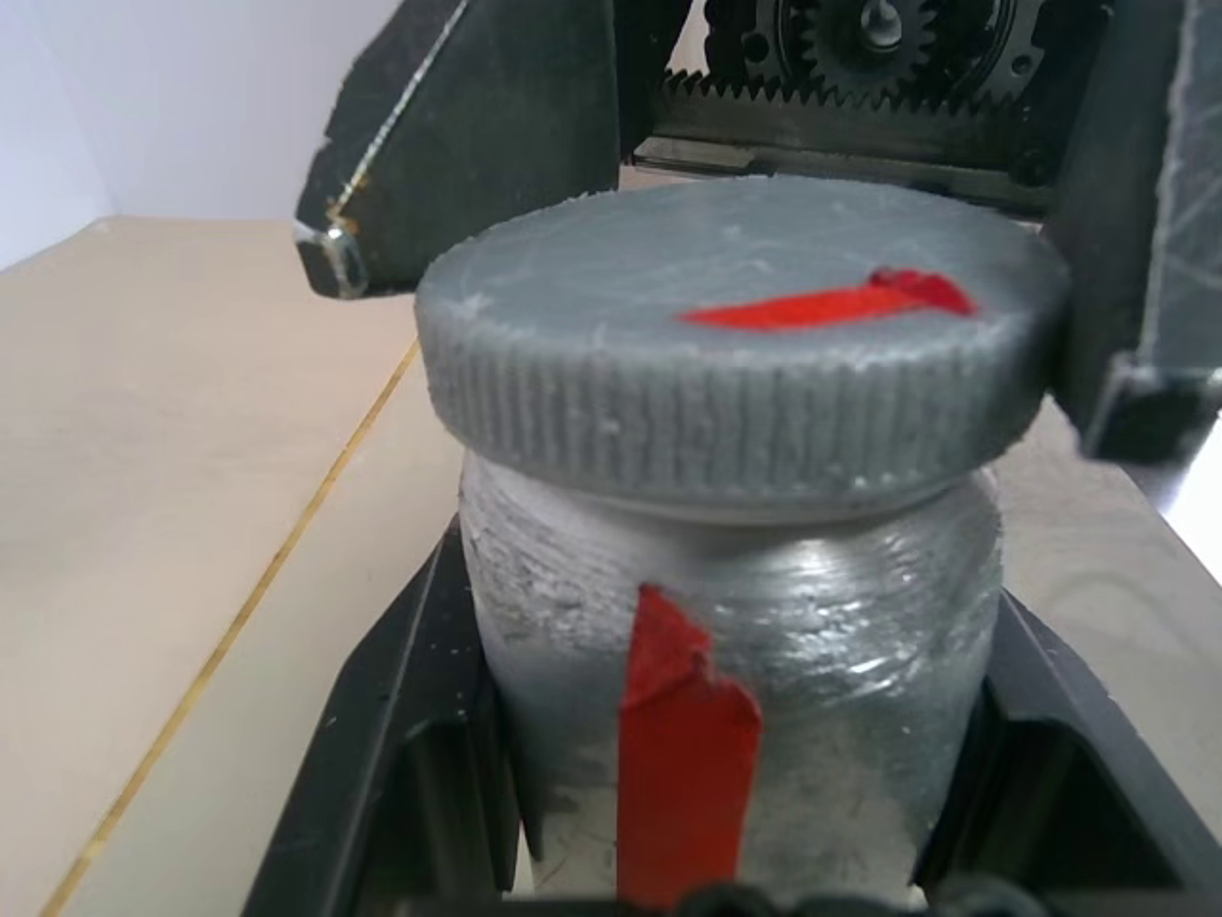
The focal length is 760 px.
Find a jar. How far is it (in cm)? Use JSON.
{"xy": [825, 619], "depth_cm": 5.3}
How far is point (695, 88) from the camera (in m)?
0.10
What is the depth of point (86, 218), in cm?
69.4
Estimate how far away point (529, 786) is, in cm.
6.6
